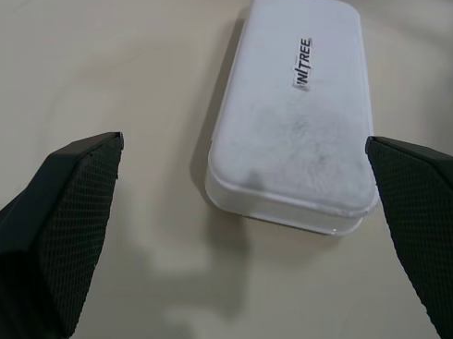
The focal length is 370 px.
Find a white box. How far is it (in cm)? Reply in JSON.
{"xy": [288, 163], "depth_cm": 16.9}
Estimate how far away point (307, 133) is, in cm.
18.0
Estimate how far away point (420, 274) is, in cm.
7.7
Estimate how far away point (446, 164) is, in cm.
7.5
